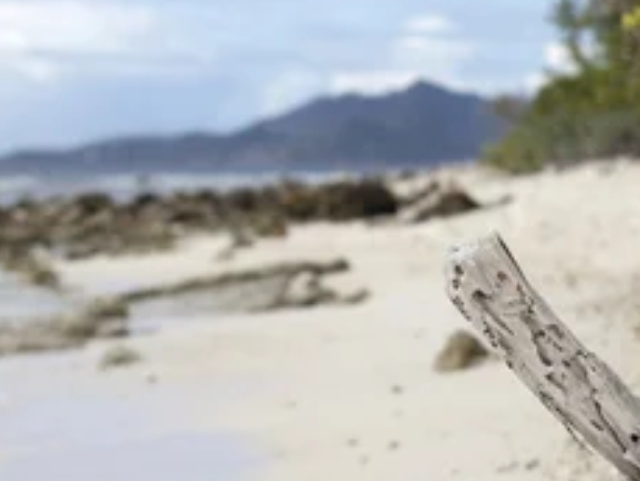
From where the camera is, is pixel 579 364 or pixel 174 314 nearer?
pixel 579 364

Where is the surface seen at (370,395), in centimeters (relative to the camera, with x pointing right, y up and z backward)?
(38, -117, -1326)

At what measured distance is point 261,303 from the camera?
67.7ft

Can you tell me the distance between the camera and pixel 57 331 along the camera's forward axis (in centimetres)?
1836

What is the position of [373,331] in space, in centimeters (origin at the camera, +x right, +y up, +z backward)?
(51, -87, -1700)

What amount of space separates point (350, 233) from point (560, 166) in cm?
831

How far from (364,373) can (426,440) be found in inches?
131

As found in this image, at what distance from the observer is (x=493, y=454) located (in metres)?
10.3

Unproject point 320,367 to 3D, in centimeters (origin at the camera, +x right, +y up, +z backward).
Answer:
(0, -110, -1522)

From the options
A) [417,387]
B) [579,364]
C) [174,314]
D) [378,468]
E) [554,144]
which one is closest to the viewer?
[579,364]

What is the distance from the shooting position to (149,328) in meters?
19.2

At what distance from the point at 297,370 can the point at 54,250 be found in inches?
765

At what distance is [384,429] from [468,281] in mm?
7526

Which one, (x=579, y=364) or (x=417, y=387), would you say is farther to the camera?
(x=417, y=387)

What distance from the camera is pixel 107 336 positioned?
1842cm

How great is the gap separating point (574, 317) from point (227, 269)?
10691mm

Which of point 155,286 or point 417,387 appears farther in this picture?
point 155,286

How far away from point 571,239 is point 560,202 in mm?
4857

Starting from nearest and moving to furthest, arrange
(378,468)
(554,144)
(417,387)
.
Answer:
(378,468)
(417,387)
(554,144)

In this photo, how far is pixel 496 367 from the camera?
13.4 metres

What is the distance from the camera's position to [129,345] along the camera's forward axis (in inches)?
683

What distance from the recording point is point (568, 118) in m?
38.1

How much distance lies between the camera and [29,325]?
61.3 feet
